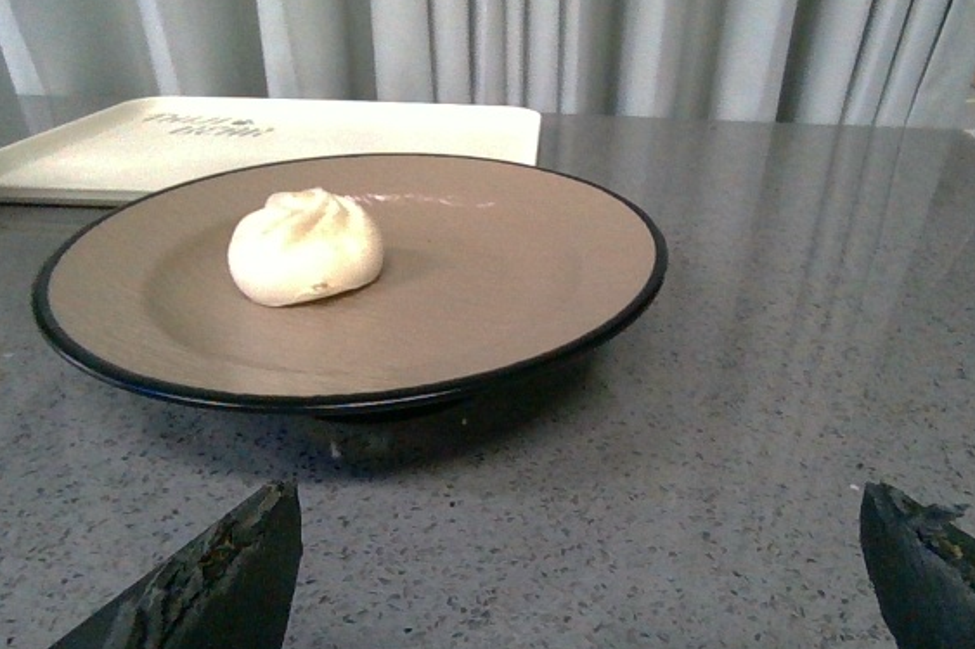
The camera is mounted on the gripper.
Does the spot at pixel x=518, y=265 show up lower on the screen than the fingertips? No.
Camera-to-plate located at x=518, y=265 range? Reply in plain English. The camera is 29.2cm from the plate located at x=518, y=265.
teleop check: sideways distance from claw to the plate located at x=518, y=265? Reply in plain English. Best guess: 0.5cm left.
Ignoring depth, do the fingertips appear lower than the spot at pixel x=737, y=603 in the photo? No.
